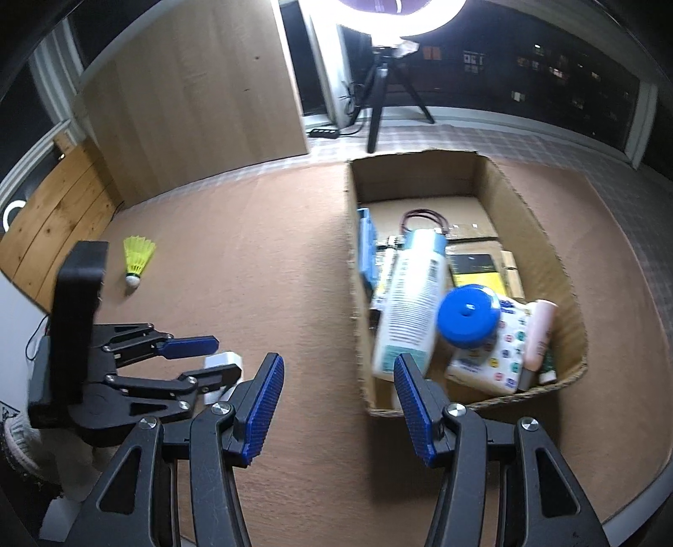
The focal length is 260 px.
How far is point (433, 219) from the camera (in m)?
0.27
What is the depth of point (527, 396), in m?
0.11
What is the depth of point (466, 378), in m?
0.16
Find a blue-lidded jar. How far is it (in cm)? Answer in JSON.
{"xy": [468, 316], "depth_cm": 16.4}
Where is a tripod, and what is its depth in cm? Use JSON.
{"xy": [374, 91], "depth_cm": 32.8}
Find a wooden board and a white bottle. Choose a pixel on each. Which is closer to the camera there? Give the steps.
Wooden board: pixel (197, 97), depth: about 33.0 cm
White bottle: pixel (407, 325), depth: about 18.3 cm
Comparison: 18.3 < 33.0
Closer to the camera: white bottle
